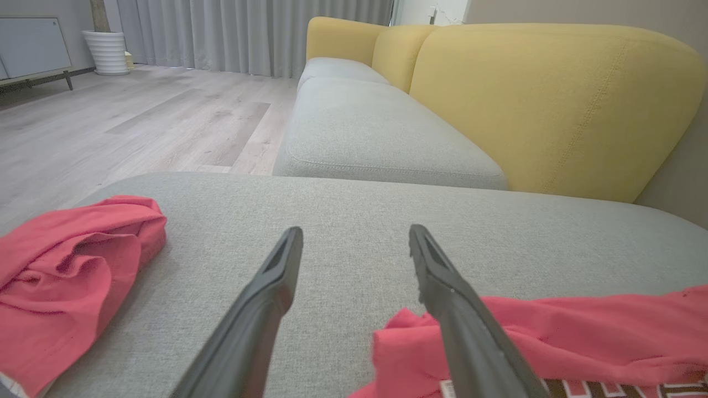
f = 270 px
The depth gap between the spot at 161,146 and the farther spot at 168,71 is 1.58 m.
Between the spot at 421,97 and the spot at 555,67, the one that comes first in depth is the spot at 555,67.
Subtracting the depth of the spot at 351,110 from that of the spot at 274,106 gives 1.38 m.
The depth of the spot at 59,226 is 0.19 m.
